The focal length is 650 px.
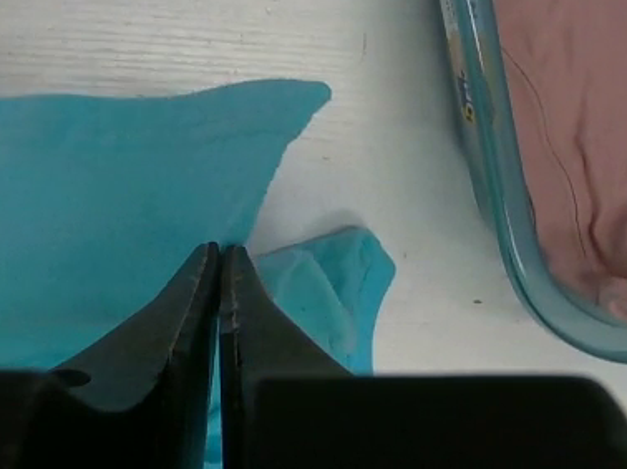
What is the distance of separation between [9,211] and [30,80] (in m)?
0.065

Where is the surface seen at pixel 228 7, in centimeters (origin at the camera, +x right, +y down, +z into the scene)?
(-4.2, -11.2, 31.0)

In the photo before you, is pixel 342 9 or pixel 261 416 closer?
pixel 261 416

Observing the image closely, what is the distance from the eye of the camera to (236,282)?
0.120 metres

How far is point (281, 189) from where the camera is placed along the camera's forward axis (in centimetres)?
33.5

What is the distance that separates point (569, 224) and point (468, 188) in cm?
5.3

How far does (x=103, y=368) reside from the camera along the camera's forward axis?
7.9cm

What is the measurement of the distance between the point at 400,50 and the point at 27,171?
0.636 feet

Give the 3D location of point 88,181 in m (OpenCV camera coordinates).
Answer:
(-0.103, -0.024, 0.287)

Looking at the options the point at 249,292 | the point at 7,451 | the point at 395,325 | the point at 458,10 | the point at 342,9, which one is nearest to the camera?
the point at 7,451

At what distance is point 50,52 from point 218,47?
0.265 feet

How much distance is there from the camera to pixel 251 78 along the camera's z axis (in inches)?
12.60

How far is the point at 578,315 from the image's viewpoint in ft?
0.964

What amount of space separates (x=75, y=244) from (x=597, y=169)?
264 millimetres

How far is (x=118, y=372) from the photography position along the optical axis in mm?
79

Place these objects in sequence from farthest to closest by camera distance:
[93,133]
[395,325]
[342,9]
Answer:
1. [395,325]
2. [342,9]
3. [93,133]

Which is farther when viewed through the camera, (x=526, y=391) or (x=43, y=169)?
(x=43, y=169)

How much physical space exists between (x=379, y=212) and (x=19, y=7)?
207 millimetres

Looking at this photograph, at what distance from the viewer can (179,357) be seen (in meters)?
0.087

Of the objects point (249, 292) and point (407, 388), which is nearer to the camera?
point (407, 388)

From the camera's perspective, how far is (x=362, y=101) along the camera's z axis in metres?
0.336

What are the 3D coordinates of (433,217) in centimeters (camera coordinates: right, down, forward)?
(6.4, -0.9, 35.9)

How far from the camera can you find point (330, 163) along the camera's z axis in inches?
13.34
